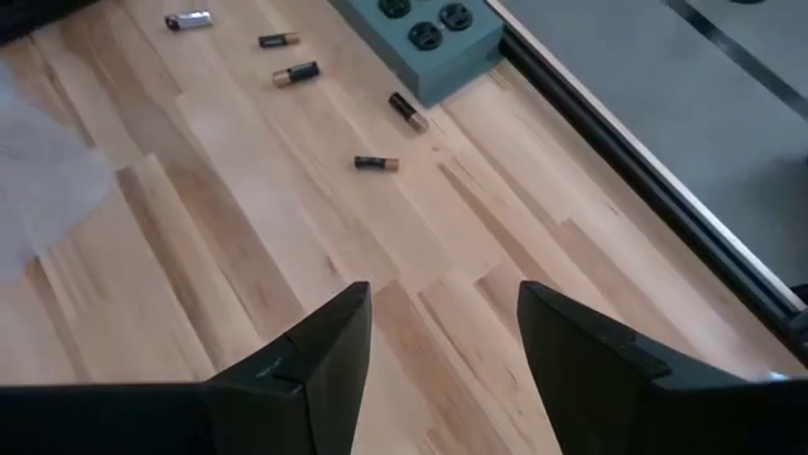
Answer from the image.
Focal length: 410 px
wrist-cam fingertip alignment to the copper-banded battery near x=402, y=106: 2.1cm to the left; 2.6cm up
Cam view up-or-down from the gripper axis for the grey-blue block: Up
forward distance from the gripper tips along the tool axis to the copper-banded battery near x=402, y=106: 33.6cm
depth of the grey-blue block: 40.0cm
